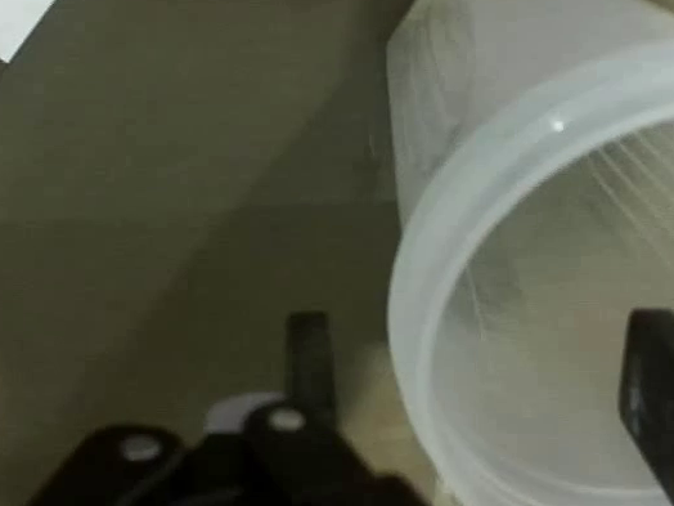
please estimate depth for pixel (x=254, y=283)
Give it in inches. Tell me briefly.
13.6 inches from the camera.

Find the real distance, not the image one, between pixel (x=254, y=283) and pixel (x=121, y=272). Give it in inches. Tell me briefly.
Roughly 1.9 inches in a straight line.

Looking at this photo, what's the depth of pixel (x=121, y=272) (inches)? Answer in a sentence.
I'd say 13.5 inches.

Pixel (x=306, y=281) and pixel (x=493, y=52): which of them is farther from the lens? Answer in a sentence.
Pixel (x=306, y=281) is more distant.

Which of pixel (x=124, y=103) and pixel (x=453, y=183) is at the front, depth-wise? Tell me briefly.
Pixel (x=453, y=183), it seems.

How far is pixel (x=161, y=228) from where the picture was taken (inches)? Answer in a sentence.
I'd say 13.2 inches.

